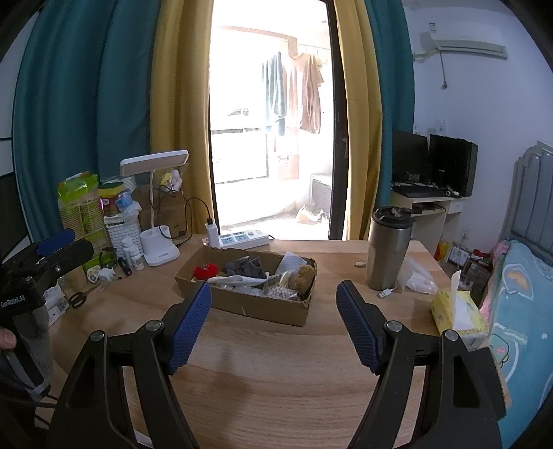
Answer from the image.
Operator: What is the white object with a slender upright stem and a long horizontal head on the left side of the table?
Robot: A desk lamp
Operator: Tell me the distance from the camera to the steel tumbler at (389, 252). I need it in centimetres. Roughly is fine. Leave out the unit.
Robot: 36
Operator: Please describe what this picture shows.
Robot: The picture shows a wooden surface holding an open box of assorted items, a metallic cylindrical container and other household objects, with black gripper parts in the foreground and a bright, curtained window behind.
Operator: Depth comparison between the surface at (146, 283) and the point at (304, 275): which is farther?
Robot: surface at (146, 283)
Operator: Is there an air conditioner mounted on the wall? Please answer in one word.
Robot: Yes
